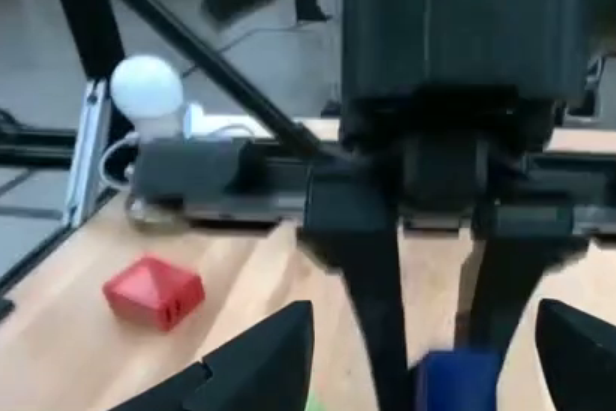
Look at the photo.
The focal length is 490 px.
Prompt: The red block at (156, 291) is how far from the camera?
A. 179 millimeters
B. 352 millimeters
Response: B

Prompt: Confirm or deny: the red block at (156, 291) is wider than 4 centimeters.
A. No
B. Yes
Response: B

